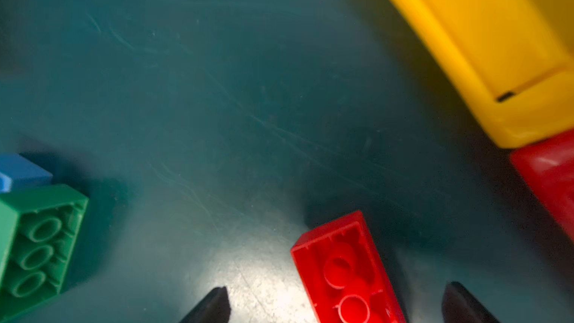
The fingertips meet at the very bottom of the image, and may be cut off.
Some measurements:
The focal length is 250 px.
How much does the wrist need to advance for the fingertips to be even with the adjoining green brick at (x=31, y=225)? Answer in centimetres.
Approx. 3.4 centimetres.
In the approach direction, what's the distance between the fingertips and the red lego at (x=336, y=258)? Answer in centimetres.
1.6 centimetres in the pointing direction.
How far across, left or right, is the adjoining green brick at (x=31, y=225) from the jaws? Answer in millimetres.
About 139 millimetres to the left, I think.
